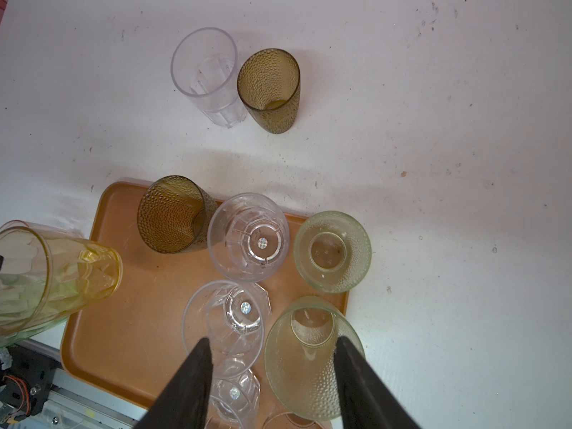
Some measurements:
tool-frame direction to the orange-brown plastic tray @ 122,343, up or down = down
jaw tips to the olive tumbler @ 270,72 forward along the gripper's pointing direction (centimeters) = 28
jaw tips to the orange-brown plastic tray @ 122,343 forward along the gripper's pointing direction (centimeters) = 17
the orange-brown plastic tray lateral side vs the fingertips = left
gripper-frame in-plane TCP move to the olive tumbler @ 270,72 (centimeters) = right: 1 / up: 10
